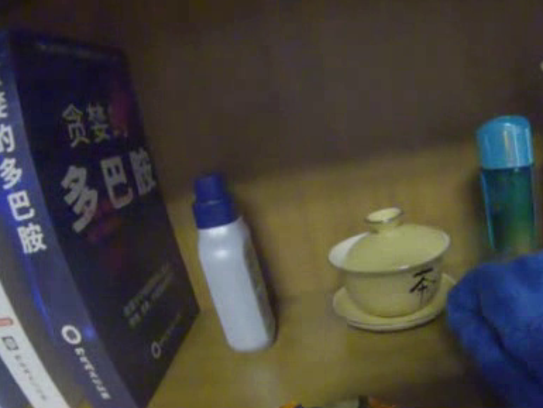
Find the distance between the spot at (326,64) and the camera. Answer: The spot at (326,64) has a depth from the camera of 33.8 centimetres.
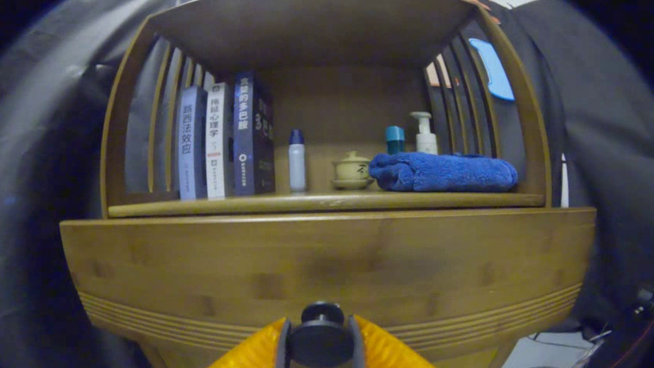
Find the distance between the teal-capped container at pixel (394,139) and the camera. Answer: The teal-capped container at pixel (394,139) has a depth from the camera of 49.4 centimetres.
